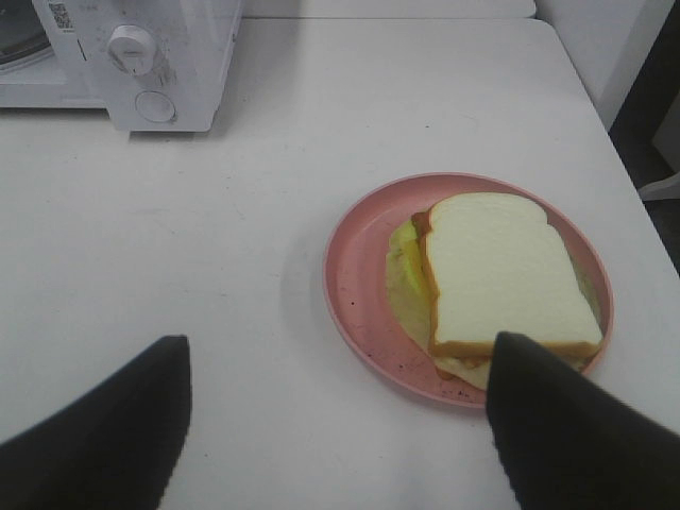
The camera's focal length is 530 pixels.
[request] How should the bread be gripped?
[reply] Gently, without squashing it.
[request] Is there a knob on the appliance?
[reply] Yes, there is a round knob on its front.
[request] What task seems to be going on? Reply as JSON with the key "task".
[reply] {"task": "making or serving food"}
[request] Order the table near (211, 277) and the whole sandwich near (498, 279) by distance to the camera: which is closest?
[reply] The whole sandwich.
